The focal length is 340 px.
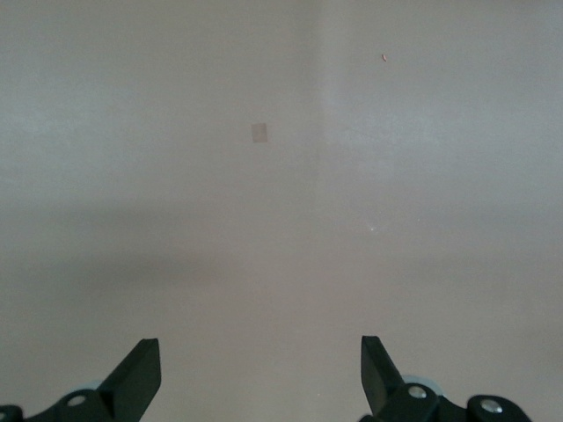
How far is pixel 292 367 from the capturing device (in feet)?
1.988

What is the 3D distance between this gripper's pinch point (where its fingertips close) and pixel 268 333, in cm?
45.2

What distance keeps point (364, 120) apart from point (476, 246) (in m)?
0.297

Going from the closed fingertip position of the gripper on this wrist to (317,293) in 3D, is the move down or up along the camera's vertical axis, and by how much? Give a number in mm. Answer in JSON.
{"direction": "down", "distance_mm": 73}

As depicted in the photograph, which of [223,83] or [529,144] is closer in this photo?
[223,83]

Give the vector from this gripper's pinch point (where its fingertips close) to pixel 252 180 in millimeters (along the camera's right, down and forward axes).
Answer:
(-40, -117, 385)

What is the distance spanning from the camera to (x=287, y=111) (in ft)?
1.761

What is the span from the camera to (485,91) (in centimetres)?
55.4

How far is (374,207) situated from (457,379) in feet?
1.217

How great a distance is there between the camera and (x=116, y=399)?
0.114 m

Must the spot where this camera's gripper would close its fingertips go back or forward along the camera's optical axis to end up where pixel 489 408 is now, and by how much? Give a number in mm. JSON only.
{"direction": "back", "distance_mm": 71}

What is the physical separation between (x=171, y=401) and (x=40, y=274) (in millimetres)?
309

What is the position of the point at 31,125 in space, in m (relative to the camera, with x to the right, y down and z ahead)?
(-0.385, -0.136, 0.514)

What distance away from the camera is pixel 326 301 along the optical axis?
1.938 feet

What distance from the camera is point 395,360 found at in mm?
618

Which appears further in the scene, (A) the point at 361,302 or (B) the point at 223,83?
(A) the point at 361,302

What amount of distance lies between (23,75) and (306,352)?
0.629m

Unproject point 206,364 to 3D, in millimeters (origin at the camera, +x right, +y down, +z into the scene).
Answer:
(-136, 262, 593)

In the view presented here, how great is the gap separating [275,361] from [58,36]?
62.1cm

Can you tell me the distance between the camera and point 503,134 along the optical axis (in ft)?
1.862

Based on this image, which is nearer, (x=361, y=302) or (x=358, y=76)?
(x=358, y=76)

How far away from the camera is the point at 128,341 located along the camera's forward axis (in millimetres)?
576

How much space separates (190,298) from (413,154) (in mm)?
442

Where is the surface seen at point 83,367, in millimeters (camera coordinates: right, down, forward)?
(-344, 262, 578)

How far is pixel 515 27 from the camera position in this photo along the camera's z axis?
542 mm
